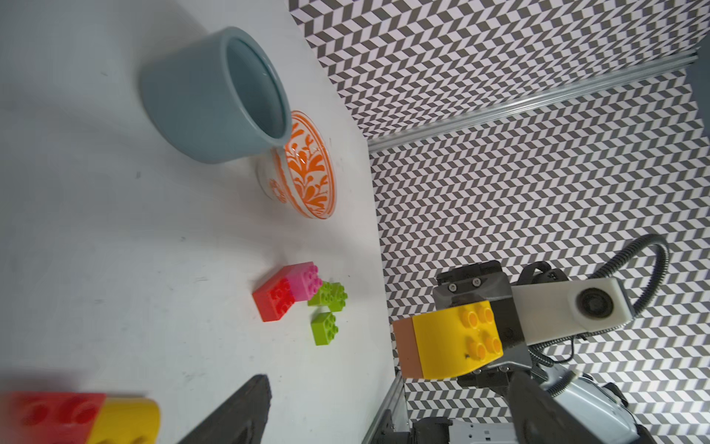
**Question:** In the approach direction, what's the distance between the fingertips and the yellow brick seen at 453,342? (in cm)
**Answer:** 3.4

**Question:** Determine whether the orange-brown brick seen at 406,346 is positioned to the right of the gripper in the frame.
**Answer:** Yes.

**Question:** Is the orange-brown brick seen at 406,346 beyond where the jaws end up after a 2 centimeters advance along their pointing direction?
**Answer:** Yes.

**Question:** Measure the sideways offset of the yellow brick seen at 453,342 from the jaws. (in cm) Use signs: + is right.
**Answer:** 4.1

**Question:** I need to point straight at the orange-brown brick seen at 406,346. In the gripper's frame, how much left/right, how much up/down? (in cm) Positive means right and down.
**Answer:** (1.7, 3.1)

